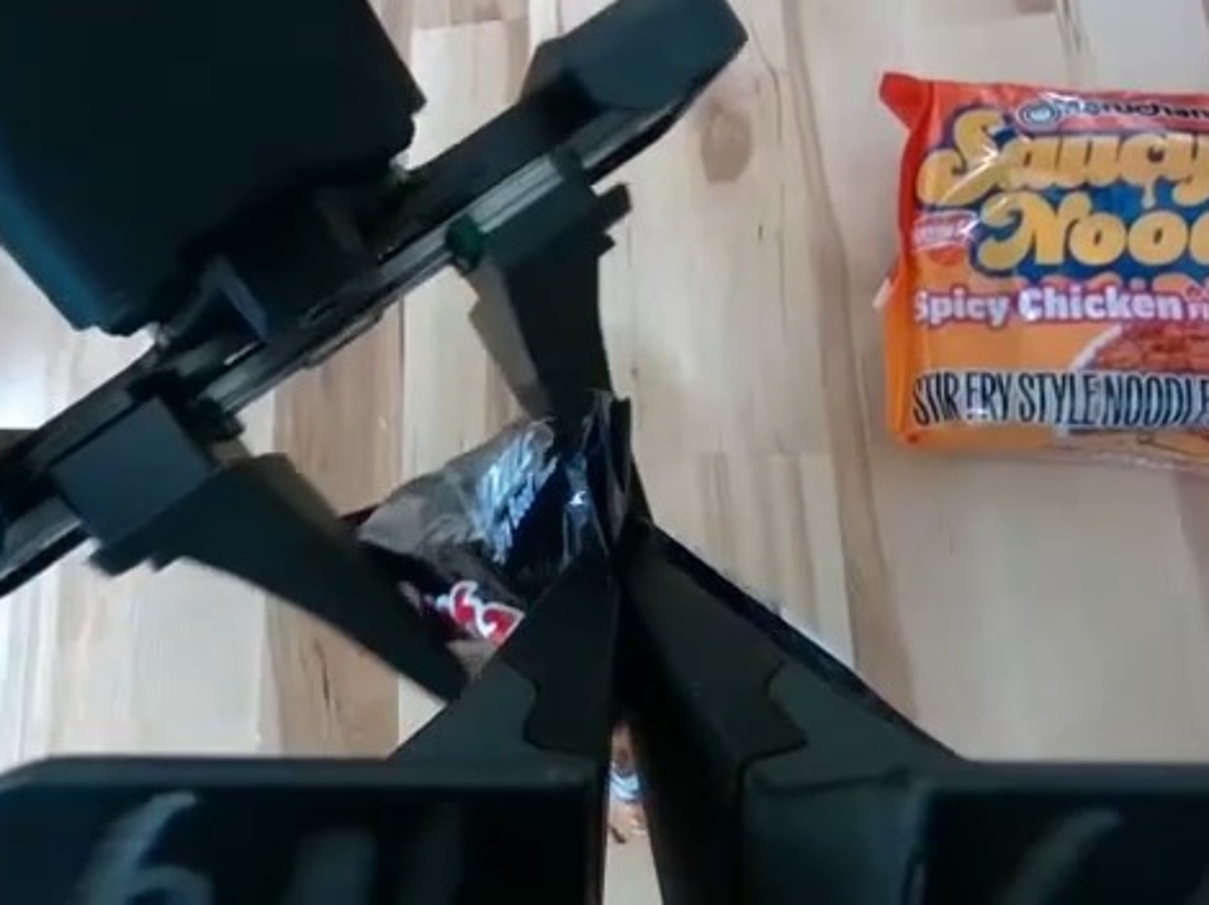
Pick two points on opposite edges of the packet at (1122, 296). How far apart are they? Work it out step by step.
True size ≈ 10.2 cm
Edges: (1113, 456), (1134, 94)
Size in pixels = √((1134 - 1113)² + (456 - 94)²) = 363 px
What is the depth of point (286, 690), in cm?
25.2
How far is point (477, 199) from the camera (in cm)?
15.1
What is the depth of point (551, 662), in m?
0.073
